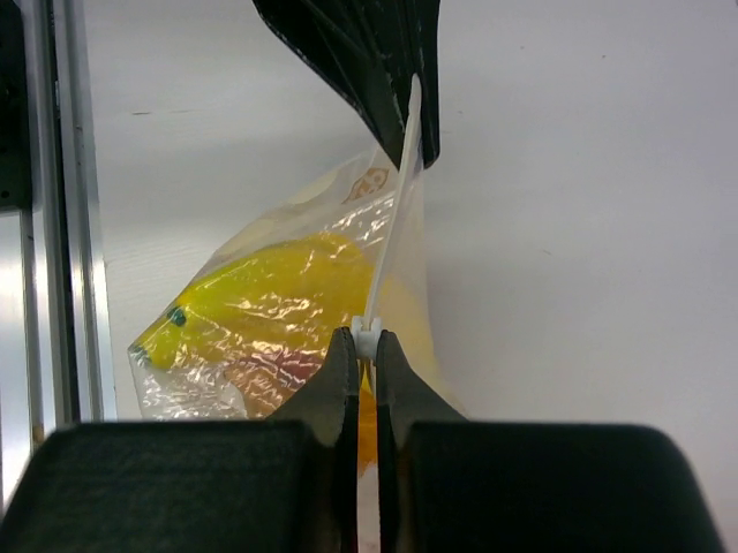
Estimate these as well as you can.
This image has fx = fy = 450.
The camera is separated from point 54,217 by 15.1 in.
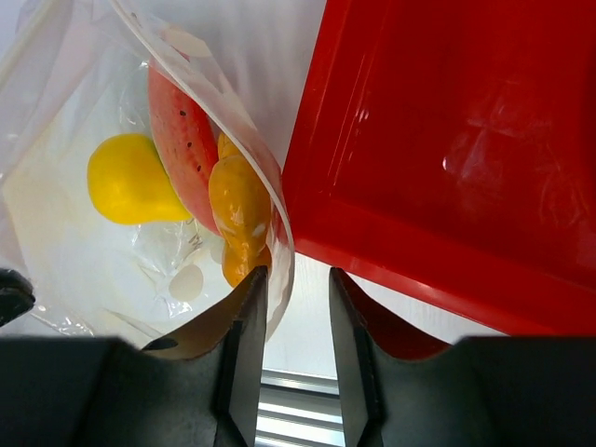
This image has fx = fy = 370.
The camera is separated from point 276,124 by 11.5 in.
